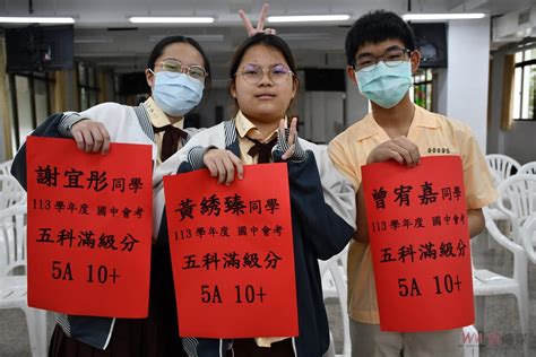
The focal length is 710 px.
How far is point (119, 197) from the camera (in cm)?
157.8
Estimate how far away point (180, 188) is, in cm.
150.2
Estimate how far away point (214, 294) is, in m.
1.504
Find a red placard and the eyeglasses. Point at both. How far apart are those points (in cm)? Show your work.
Red placard: at (89, 227), depth ≈ 158.0 cm
Eyeglasses: at (259, 72), depth ≈ 155.9 cm
Difference in the image plane ≈ 51.1 cm
Depth difference = 158.0 − 155.9 = 2.1 cm
Total distance = √(difference in the image plane² + depth difference²) = √(51.1² + 2.1²) = 51.1 cm
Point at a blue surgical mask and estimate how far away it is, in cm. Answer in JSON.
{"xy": [176, 93], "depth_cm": 180.2}
